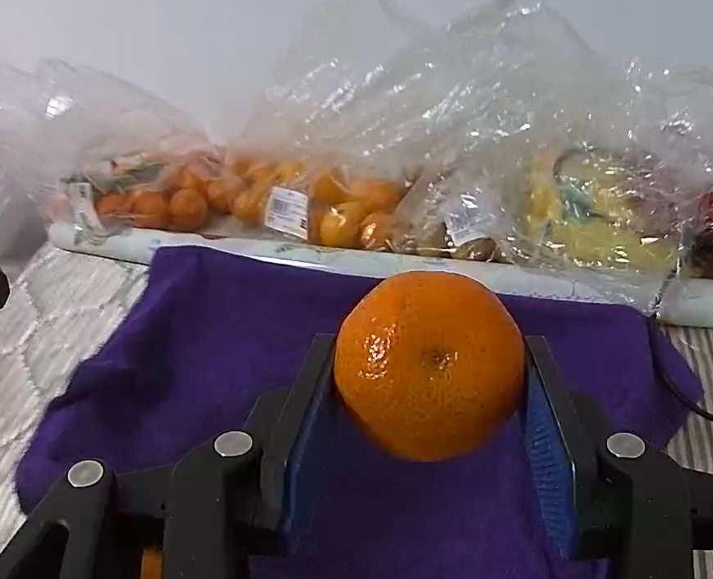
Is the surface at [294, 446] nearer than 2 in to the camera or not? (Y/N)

N

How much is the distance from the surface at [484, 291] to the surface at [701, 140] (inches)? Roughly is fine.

11 in

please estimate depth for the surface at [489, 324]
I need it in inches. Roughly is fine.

4 in

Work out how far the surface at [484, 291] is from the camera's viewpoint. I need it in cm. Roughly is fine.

11 cm

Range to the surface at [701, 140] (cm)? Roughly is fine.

28 cm

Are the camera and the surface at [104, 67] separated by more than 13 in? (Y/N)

Y

